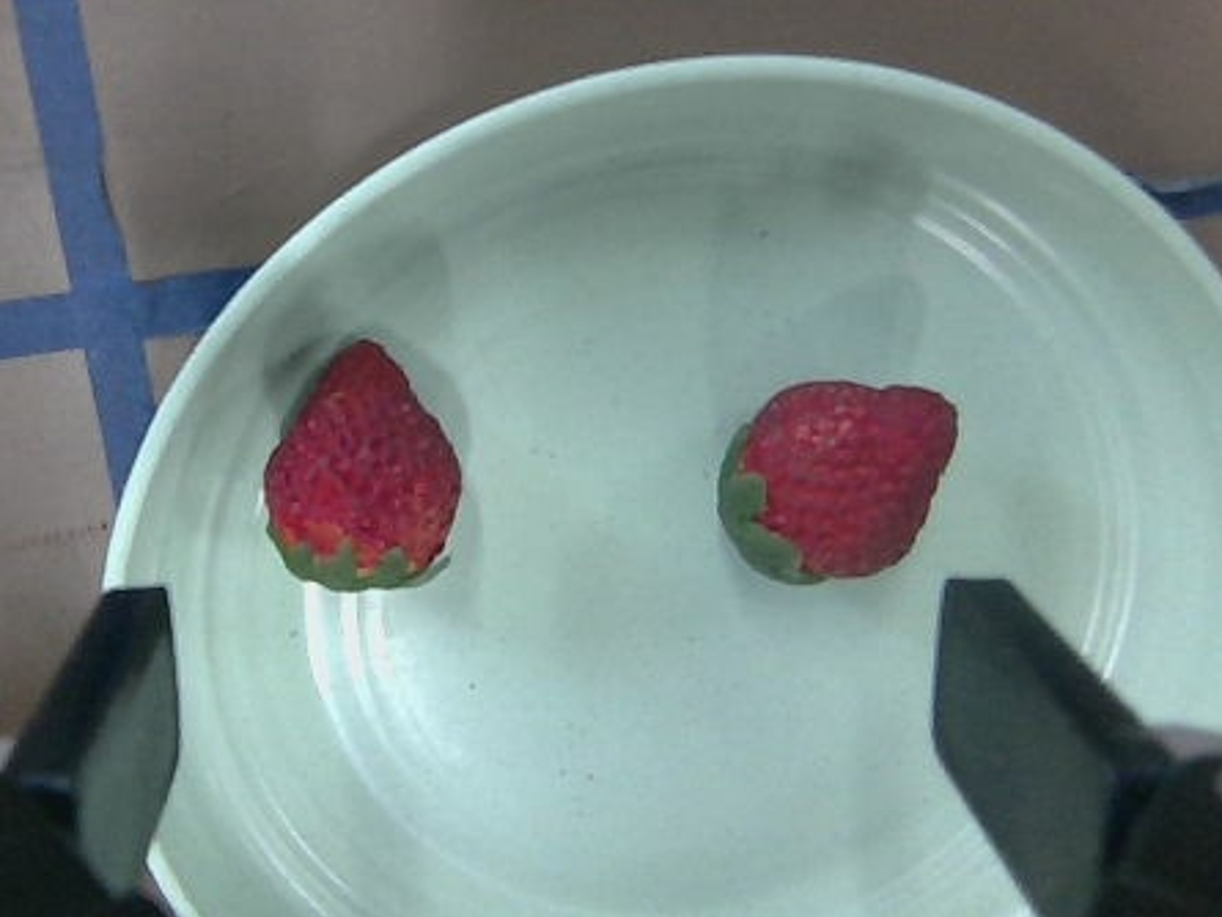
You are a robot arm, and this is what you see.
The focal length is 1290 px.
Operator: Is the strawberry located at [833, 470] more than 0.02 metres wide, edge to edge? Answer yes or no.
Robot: Yes
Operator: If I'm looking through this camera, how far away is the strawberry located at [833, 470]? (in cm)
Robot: Somewhere near 19.7 centimetres.
